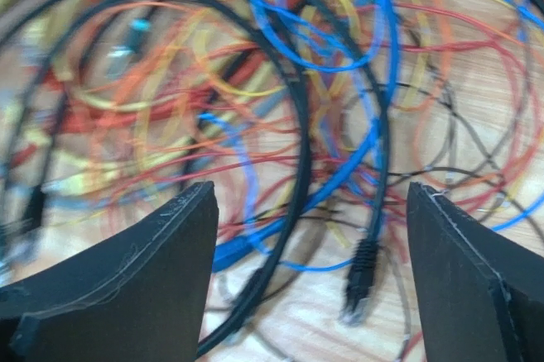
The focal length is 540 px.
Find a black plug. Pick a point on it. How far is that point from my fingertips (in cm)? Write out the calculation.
Where the fingertips would meet: pixel (308, 198), depth ≈ 14.9 cm
Black plug: pixel (360, 275), depth ≈ 26.3 cm
Ahead = object depth - fingertip depth = 26.3 - 14.9 = 11.4 cm
Right of the fingertips ≈ 2.5 cm
Down from the fingertips ≈ 5.1 cm
Total distance = √(ahead² + right² + down²) = √(11.4² + 2.5² + 5.1²) = 12.7 cm
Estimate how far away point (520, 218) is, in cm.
26.7
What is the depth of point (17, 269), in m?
0.328
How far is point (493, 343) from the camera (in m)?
0.076
